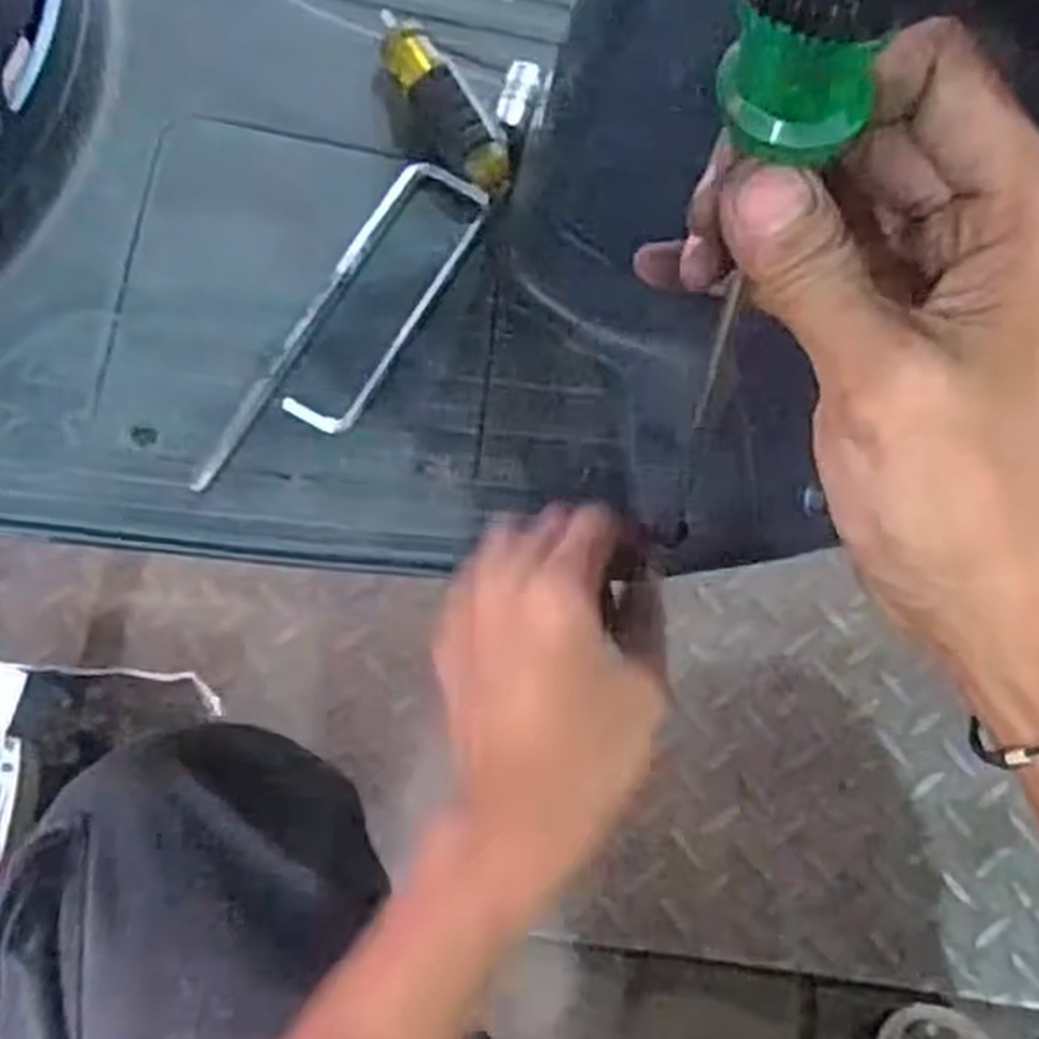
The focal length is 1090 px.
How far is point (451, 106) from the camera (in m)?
0.539
